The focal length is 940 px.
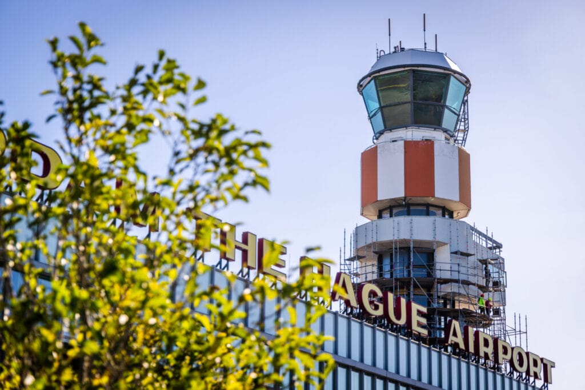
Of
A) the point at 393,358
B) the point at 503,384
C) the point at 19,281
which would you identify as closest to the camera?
the point at 19,281

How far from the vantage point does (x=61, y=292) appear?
12.2 metres

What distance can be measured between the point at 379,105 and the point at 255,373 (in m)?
63.6

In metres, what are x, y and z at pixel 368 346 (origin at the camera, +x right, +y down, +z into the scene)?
(4.00, 7.99, 49.41)

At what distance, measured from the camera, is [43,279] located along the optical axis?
99.7 feet

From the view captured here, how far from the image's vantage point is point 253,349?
15062 millimetres

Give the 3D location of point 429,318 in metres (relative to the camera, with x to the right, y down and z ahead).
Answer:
(10.74, 9.69, 73.19)

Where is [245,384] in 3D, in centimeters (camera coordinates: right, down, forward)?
(-76, 306, 1514)

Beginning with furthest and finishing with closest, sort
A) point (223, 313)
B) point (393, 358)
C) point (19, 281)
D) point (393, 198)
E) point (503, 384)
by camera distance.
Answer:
1. point (393, 198)
2. point (503, 384)
3. point (393, 358)
4. point (19, 281)
5. point (223, 313)

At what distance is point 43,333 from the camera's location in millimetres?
13055

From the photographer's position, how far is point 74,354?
13148 millimetres

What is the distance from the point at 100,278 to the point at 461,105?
67443 millimetres

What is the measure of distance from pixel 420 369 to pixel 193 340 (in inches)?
1580

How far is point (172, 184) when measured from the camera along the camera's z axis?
14625mm

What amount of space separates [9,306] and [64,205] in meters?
1.75

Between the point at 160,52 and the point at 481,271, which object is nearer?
the point at 160,52

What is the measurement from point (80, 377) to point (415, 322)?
42717mm

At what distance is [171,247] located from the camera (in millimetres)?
15031

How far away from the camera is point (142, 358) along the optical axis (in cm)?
1473

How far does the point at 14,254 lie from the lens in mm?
14766

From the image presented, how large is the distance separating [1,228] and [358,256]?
2480 inches

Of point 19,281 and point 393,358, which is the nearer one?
point 19,281

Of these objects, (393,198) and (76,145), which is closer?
(76,145)
